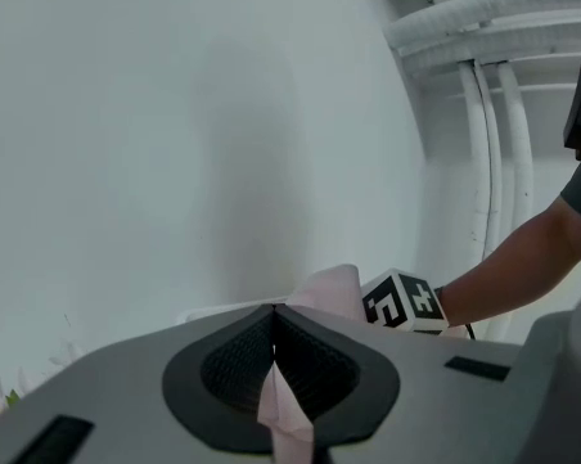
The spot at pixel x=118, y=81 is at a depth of 14.7 centimeters.
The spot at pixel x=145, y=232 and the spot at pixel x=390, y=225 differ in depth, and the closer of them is the spot at pixel x=145, y=232.
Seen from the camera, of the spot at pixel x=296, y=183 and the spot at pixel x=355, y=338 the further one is the spot at pixel x=296, y=183.
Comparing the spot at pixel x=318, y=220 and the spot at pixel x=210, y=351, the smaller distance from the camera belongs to the spot at pixel x=210, y=351.
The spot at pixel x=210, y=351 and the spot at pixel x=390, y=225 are 70.3 centimeters apart.
